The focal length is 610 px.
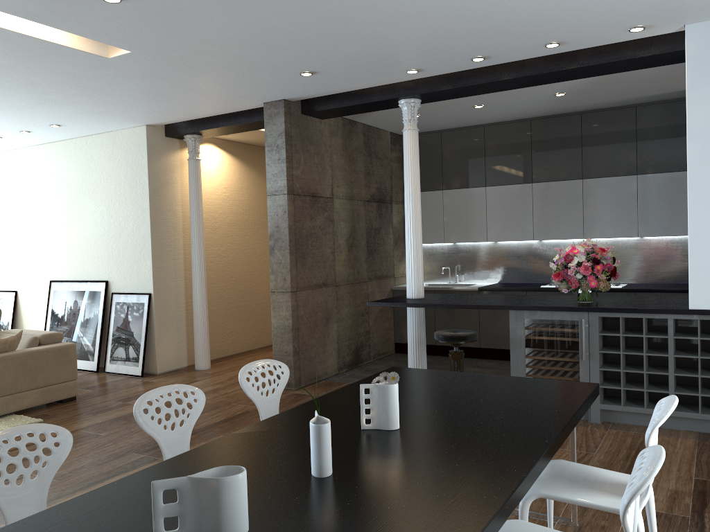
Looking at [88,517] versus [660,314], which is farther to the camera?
[660,314]

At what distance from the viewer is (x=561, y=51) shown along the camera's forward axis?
4.97 m

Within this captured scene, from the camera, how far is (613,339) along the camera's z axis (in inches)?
201

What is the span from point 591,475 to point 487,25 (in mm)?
3073

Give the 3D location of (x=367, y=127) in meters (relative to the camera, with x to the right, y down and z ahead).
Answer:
(0.16, -1.74, 7.75)

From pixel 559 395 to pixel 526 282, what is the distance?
5.35 m

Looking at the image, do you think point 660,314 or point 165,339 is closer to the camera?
point 660,314

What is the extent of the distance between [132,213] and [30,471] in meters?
5.58

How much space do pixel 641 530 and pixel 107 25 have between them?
4153 mm

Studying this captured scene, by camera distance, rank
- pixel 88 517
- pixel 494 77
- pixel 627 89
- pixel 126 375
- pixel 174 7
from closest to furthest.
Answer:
pixel 88 517, pixel 174 7, pixel 494 77, pixel 627 89, pixel 126 375

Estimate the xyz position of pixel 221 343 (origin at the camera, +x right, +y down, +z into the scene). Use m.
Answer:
(-1.82, 1.05, 8.37)

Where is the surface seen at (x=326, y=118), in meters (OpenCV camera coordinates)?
(-0.31, -1.63, 6.77)

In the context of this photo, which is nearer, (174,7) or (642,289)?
(174,7)

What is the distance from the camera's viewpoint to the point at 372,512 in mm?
1741

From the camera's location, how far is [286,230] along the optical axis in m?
6.32

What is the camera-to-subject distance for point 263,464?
7.06 ft

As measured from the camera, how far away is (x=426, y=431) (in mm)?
2470

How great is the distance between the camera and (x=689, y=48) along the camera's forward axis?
14.5 ft

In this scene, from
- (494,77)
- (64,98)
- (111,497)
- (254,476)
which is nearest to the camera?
(111,497)

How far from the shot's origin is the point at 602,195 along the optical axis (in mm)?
7270

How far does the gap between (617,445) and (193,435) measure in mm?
3212

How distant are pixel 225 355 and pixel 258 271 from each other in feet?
4.46

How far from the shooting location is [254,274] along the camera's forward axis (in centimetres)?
899
